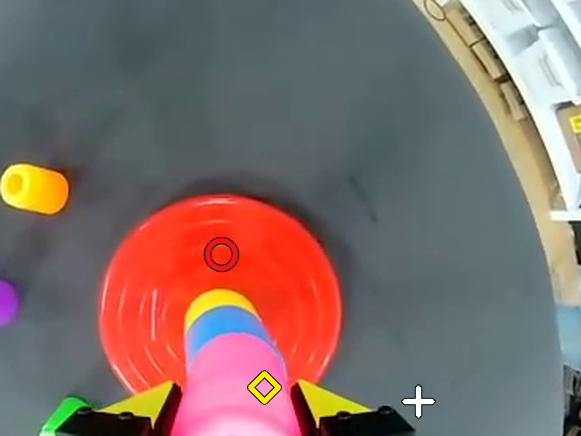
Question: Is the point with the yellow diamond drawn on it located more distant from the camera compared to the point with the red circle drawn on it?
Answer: no

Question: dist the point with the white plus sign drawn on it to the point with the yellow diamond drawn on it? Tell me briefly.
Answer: It comes to 23.6cm.

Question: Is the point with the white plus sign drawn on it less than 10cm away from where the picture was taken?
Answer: no

